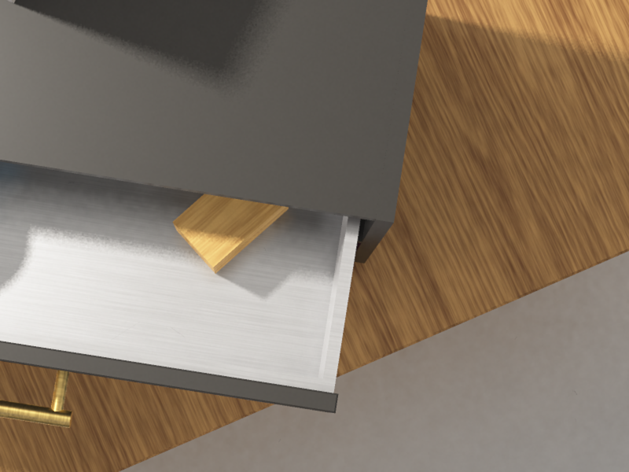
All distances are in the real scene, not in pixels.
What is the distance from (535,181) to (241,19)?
1.297ft

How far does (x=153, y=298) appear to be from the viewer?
124.1 centimetres

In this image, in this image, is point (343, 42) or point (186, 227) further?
point (186, 227)

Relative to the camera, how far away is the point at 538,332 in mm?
2040

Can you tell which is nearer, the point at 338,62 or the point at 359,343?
the point at 338,62

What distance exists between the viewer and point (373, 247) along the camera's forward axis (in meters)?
1.275

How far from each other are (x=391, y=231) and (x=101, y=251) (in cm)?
27.2

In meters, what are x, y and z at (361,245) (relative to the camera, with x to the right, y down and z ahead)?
(0.033, 0.007, 1.277)

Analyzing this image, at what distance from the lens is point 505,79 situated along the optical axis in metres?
1.432

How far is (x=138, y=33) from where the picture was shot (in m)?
1.106

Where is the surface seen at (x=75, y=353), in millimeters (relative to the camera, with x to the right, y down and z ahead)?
(-145, 71, 1100)

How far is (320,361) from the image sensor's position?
124.0cm

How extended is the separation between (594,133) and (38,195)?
0.454 m

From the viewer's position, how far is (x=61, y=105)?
1100mm

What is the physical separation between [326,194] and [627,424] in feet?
3.356

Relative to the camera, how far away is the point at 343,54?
1.108 meters

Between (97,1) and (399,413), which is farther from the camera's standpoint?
(399,413)
